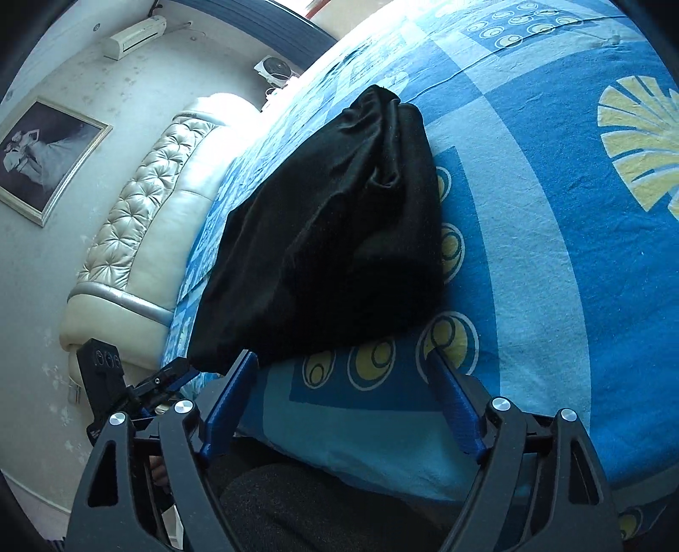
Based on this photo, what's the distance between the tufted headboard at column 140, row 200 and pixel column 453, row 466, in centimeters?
around 144.1 cm
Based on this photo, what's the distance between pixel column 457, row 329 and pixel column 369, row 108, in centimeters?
around 15.2 cm
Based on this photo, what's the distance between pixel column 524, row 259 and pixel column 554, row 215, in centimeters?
around 2.6 cm
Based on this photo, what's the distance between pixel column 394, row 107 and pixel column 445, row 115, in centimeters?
around 4.5 cm
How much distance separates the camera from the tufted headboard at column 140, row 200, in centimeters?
around 94.7 cm
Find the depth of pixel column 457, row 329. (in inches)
around 4.2 in
